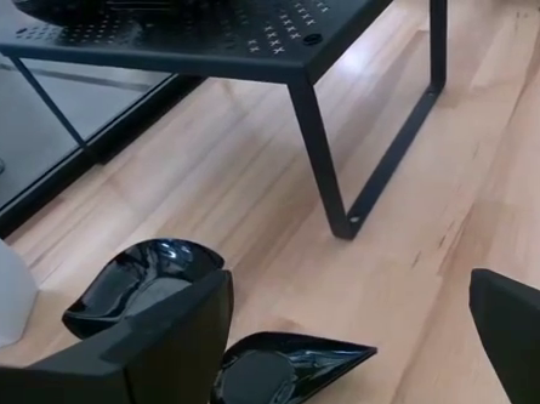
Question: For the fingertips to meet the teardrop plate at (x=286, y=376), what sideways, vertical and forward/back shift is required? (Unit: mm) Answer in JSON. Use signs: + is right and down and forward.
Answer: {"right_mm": -29, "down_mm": 100, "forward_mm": 79}

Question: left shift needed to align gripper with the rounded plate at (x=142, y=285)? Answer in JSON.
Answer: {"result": true}

